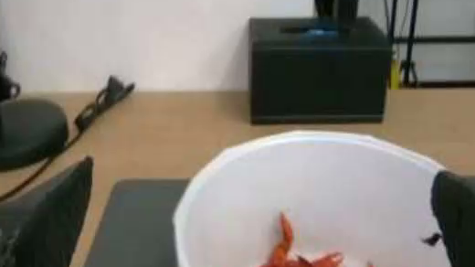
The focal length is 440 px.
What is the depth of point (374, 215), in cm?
39.0
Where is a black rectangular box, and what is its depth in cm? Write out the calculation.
Position in the image: (316, 71)
Endpoints: (249, 71), (389, 70)
Span in the image = √((389 - 249)² + (71 - 70)²) = 140 px
Actual span ≈ 20.0 cm
Distance from the camera = focal length · actual span / span in the image = 440 · 20.0 / 140 = 62.9 cm
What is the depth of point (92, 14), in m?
0.728
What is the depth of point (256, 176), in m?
0.392
